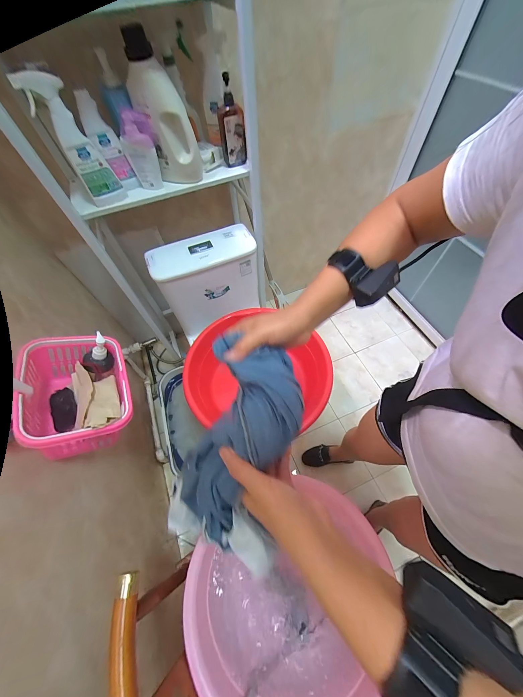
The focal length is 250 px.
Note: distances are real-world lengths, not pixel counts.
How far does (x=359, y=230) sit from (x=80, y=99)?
699 millimetres

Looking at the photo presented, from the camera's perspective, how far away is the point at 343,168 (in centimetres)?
121.9

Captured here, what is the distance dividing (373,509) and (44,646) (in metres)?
1.021

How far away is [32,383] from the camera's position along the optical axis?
1.959ft

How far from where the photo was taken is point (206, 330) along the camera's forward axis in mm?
874

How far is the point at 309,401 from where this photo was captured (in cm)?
73.4

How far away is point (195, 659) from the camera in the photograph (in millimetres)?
496

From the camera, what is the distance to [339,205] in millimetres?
1398

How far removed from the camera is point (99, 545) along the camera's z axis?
0.652m

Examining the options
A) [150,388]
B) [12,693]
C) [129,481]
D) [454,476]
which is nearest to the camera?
[454,476]

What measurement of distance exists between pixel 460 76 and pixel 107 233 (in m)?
1.570

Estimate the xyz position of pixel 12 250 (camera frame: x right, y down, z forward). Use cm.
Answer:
(-75.3, -29.7, 74.7)

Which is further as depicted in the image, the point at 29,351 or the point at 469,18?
the point at 469,18

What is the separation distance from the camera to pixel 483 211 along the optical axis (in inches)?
8.94

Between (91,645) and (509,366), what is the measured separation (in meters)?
0.885

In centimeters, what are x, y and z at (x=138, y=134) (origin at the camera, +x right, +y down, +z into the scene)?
(-30.6, -53.3, 61.5)

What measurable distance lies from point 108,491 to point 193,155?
1028 mm

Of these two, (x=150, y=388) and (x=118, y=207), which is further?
(x=150, y=388)

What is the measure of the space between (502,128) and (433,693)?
1.362 feet

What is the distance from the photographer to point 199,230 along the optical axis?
4.024 ft

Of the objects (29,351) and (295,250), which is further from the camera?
(295,250)

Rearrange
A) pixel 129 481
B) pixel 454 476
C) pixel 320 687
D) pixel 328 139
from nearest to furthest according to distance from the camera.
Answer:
pixel 454 476 → pixel 320 687 → pixel 129 481 → pixel 328 139

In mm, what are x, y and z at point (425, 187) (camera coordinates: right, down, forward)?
(207, -203, 311)
